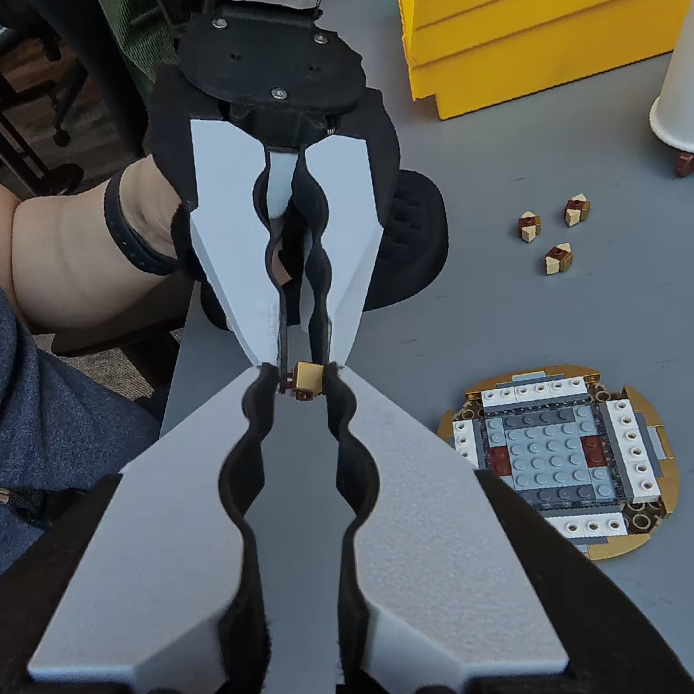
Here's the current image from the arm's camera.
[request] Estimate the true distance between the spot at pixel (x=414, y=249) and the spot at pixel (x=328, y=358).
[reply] Looks like 212 millimeters.
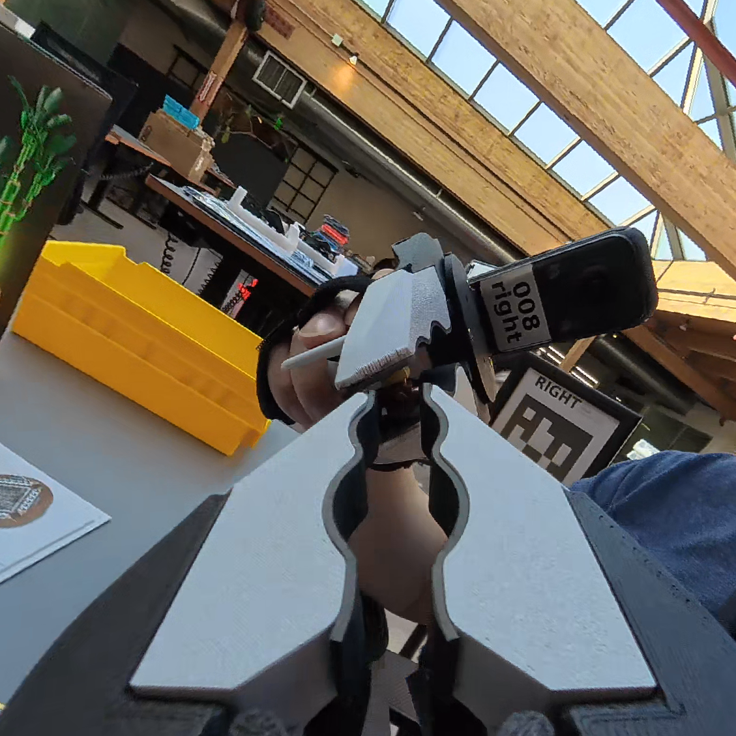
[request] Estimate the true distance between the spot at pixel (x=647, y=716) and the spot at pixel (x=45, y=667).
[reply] Looks like 74 millimeters.
